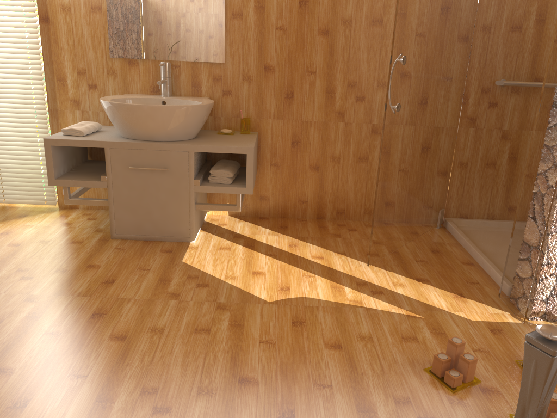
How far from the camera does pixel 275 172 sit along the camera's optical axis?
3163 mm

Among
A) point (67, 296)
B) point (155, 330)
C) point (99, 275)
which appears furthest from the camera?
point (99, 275)

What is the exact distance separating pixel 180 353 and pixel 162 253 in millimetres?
931

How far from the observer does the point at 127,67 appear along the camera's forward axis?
2957mm

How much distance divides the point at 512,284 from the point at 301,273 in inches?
38.8

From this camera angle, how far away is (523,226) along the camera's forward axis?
2.12 metres

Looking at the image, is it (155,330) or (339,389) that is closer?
(339,389)

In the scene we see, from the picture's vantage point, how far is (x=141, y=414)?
4.87 ft

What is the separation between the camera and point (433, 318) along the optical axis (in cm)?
210

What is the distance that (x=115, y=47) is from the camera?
292 centimetres

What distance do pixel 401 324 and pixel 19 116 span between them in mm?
2613

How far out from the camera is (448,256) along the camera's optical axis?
2760 millimetres

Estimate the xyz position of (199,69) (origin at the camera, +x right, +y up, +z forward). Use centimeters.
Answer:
(-49, 86, 296)

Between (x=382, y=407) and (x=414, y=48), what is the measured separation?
1.65m

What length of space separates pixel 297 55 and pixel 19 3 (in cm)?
167

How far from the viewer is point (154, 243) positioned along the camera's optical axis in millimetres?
2748

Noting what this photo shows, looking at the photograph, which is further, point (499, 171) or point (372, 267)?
point (499, 171)

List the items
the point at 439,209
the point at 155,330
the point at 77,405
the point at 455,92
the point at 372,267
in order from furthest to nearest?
the point at 439,209 → the point at 455,92 → the point at 372,267 → the point at 155,330 → the point at 77,405

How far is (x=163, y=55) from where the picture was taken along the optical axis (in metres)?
2.93

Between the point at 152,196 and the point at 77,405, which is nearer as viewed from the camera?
the point at 77,405

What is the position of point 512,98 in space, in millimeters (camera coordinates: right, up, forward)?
(1459, 690, 3006)

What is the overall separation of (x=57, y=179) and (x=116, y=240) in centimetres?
46

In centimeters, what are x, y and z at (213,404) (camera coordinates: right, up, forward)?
(-21, -62, 154)
